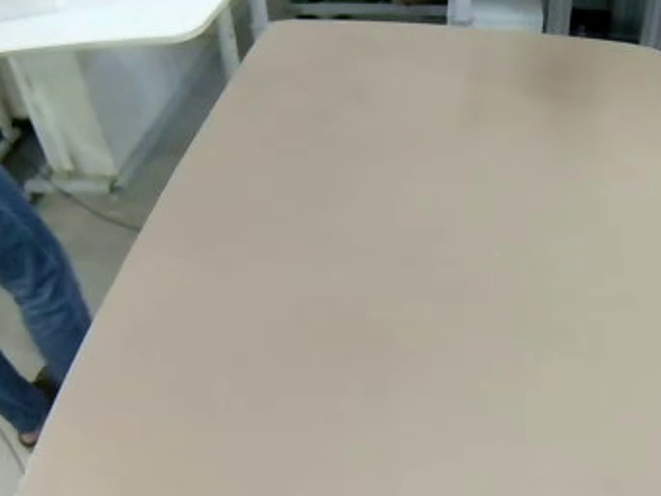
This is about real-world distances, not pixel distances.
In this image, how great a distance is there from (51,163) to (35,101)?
0.280 m

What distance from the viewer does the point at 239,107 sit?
36.24 inches

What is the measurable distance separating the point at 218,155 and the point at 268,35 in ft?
0.998

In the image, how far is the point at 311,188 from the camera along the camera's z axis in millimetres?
782

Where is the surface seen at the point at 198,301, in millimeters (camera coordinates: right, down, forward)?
(-130, 50, 682)

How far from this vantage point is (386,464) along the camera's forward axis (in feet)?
1.748

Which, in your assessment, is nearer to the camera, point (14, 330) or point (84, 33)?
point (84, 33)

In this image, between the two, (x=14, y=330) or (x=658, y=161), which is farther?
(x=14, y=330)

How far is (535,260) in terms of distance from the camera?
2.196 ft

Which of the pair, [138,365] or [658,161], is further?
[658,161]

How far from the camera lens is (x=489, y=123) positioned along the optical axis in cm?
84.0

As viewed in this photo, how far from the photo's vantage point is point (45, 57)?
1.985 m

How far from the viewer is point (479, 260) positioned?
0.677 metres

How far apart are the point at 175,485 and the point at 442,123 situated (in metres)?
0.531

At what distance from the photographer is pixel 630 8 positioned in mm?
2341

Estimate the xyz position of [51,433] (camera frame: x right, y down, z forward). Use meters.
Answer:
(-0.257, 0.159, 0.590)

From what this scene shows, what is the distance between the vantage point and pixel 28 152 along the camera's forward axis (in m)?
2.674

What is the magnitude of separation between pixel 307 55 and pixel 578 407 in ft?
2.171

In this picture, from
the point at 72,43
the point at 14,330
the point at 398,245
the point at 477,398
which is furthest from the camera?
the point at 14,330

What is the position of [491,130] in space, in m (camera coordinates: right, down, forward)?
(0.190, -0.144, 0.827)

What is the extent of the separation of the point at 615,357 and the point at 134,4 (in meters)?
1.066

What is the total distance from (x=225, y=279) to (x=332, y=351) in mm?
145

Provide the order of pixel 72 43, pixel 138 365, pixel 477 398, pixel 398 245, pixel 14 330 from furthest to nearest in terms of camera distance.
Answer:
1. pixel 14 330
2. pixel 72 43
3. pixel 398 245
4. pixel 138 365
5. pixel 477 398
